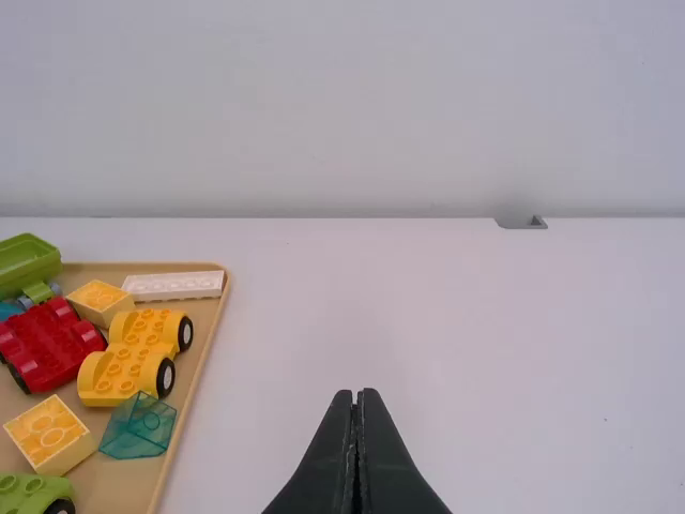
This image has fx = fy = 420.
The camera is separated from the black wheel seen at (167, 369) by 314 mm.
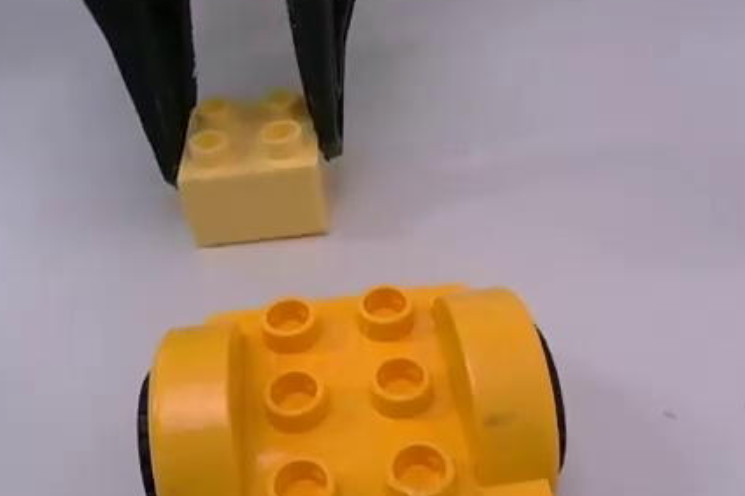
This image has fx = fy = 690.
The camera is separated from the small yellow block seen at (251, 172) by 153 mm.
